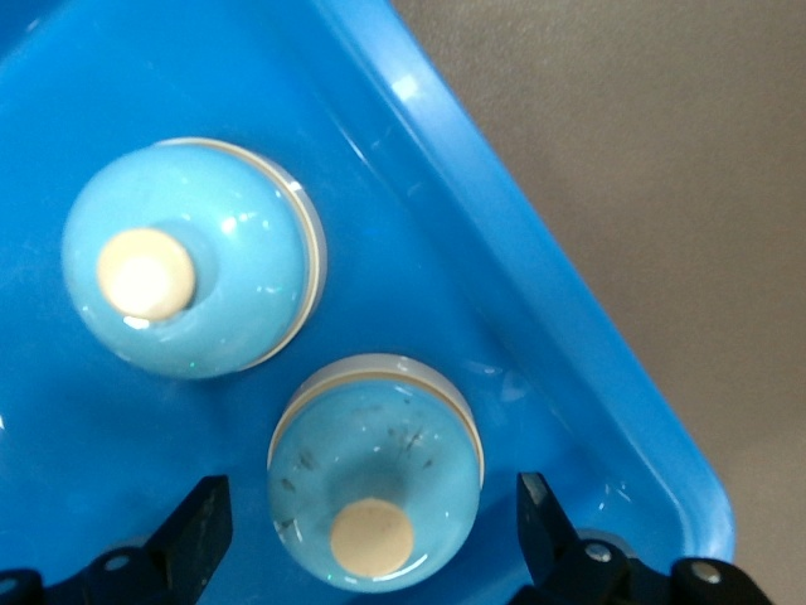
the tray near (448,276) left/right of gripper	right
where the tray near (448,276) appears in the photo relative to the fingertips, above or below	above
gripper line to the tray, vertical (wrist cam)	up by 7.0 centimetres
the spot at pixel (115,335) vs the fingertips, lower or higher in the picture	higher
